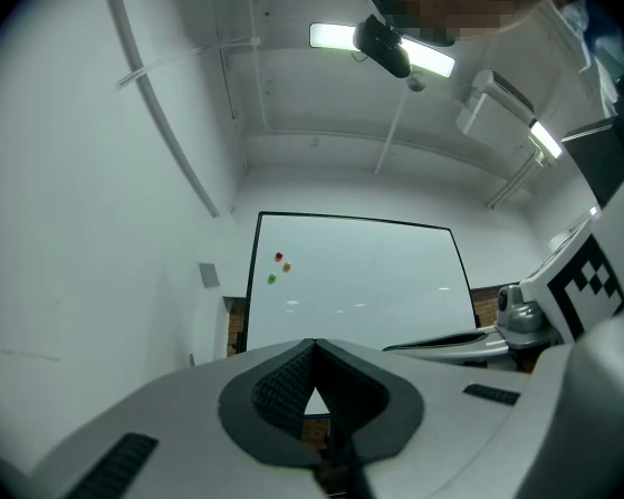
**Ranking the point at x=179, y=275 and the point at x=161, y=290 by distance from the camera, which comes out farther? Reply in plain English.**
The point at x=179, y=275 is further away.

**How far are the point at x=316, y=203 and the point at x=251, y=241 from each other? Reply in plain English.**
It comes to 0.74 m.

**Which is closest to the camera between the point at x=342, y=170 and the point at x=251, y=241? Reply in plain English.**
The point at x=251, y=241, it seems.

**what is distance of the point at x=249, y=188 to the camera
Reply in plain English.**
Its depth is about 1.76 m.

**For the point at x=316, y=203 and the point at x=216, y=180, how much farther from the camera is the first? Reply in plain English.**
by 0.42 m

**How far would I have to move to get from the point at x=161, y=290 to the point at x=216, y=180 in a straight line? Reply in plain English.**
I'd say 0.97 m.

**Let me check the distance from the point at x=249, y=188 to the point at x=179, y=275. Reply in plain English.**
It's about 1.20 m.

